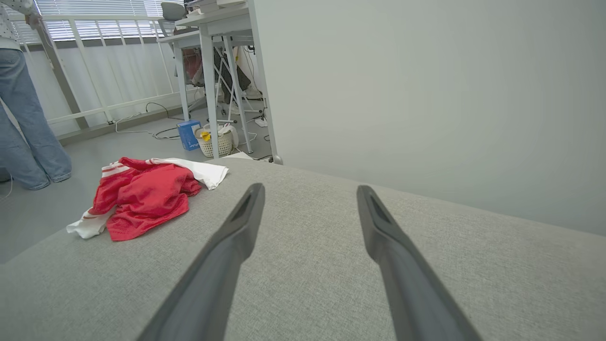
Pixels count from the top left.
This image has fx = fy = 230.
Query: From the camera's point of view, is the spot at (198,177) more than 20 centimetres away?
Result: Yep
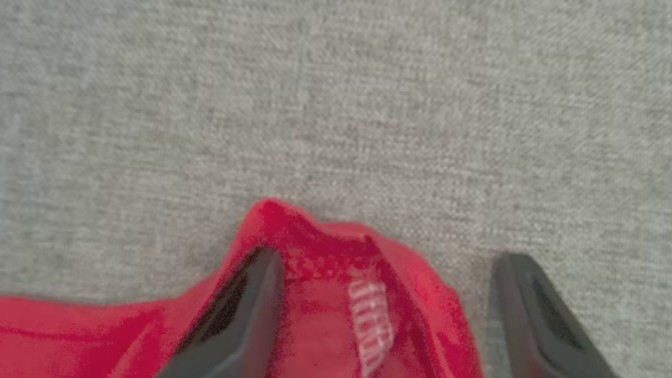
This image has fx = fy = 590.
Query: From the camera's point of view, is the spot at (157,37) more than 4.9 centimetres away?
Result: Yep
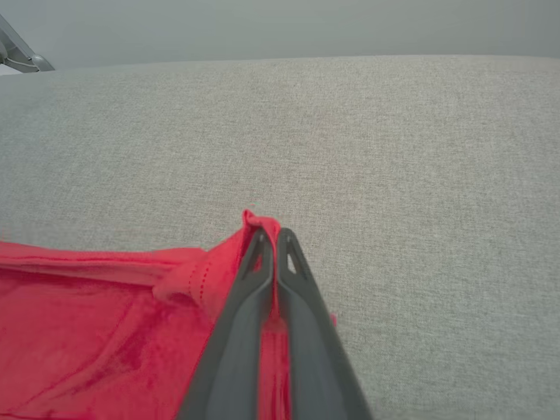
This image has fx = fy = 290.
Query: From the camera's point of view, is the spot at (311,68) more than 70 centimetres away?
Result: Nope
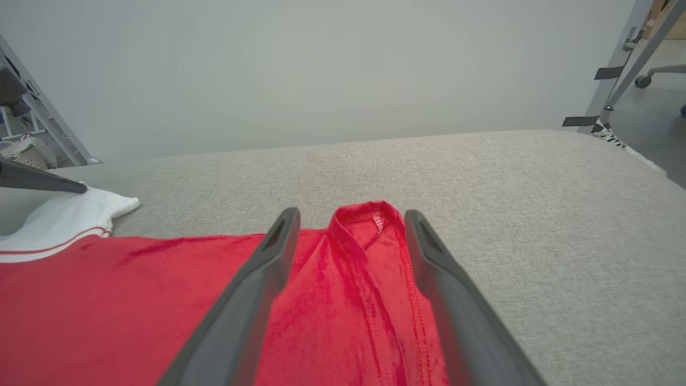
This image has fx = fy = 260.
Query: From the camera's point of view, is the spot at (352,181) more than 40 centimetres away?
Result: Nope
